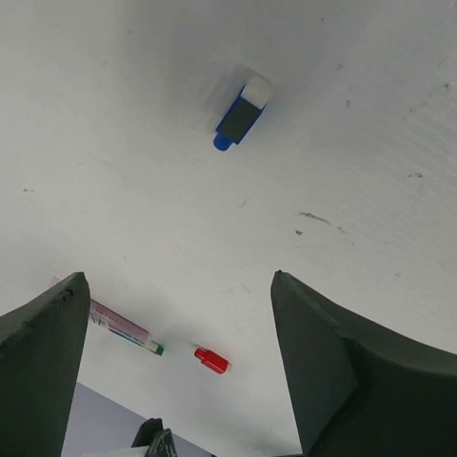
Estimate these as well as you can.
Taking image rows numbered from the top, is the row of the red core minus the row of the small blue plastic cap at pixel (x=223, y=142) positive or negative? Positive.
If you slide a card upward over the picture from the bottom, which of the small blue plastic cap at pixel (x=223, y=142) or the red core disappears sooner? The red core.
